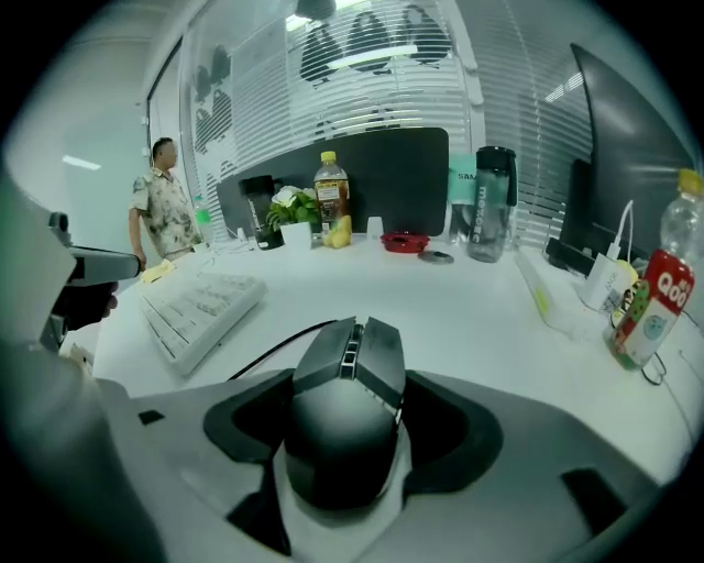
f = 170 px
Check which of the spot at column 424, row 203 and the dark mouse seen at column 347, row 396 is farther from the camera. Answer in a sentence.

As for the spot at column 424, row 203 and the dark mouse seen at column 347, row 396, the farther away is the spot at column 424, row 203.

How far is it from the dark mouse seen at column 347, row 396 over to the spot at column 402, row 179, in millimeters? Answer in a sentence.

The direct distance between the dark mouse seen at column 347, row 396 and the spot at column 402, row 179 works out to 388mm.

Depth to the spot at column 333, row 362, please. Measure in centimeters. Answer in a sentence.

Looking through the camera, the spot at column 333, row 362 is about 8.8cm away.

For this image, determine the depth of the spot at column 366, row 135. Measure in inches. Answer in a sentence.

The range from the camera to the spot at column 366, row 135 is 11.4in.

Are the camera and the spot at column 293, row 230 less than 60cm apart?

yes

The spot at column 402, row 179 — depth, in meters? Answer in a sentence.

The distance from the camera to the spot at column 402, row 179 is 0.317m.

